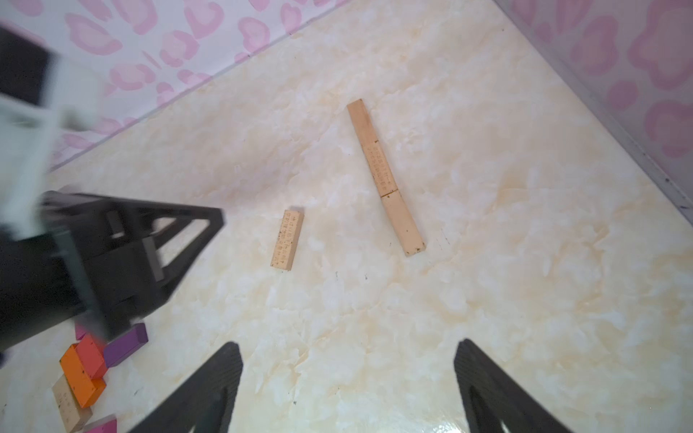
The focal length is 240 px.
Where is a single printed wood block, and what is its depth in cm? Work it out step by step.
Position in the image: (287, 240)
Edge pixels: (280, 268), (296, 207)
Apparent size = sqrt((296 - 280)^2 + (268 - 207)^2) = 63 px
True size ≈ 8.1 cm
Depth = focal length * true size / apparent size = 240 * 8.1 / 63 = 30.9 cm
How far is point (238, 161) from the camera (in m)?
0.407
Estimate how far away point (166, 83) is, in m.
0.499
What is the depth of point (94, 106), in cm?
13.7
